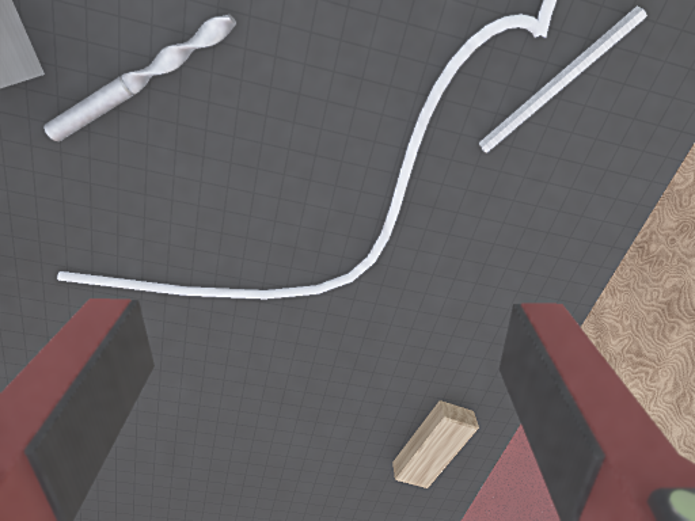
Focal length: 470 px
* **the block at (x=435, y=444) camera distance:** 0.282 m.
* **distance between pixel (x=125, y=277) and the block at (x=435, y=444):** 0.196 m.
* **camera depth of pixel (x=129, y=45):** 0.181 m.
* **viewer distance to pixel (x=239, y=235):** 0.224 m.
